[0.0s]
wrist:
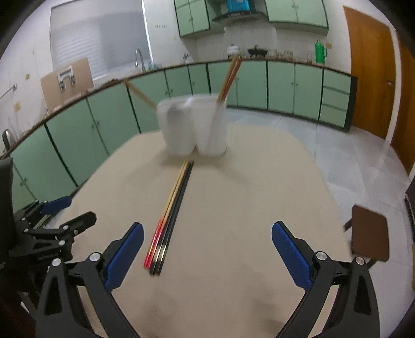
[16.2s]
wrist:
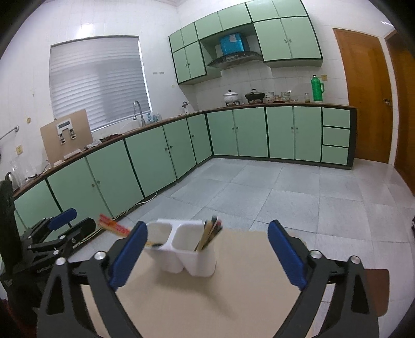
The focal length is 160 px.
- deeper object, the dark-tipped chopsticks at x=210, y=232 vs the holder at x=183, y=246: The holder.
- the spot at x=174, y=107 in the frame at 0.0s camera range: 288 mm.
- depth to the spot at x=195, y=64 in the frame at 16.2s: 2102 mm.
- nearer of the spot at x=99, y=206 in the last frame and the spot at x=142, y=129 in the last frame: The spot at x=99, y=206 in the last frame.
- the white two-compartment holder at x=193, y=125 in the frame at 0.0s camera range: 318 mm.
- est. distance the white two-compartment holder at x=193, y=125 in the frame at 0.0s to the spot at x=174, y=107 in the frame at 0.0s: 56 mm.
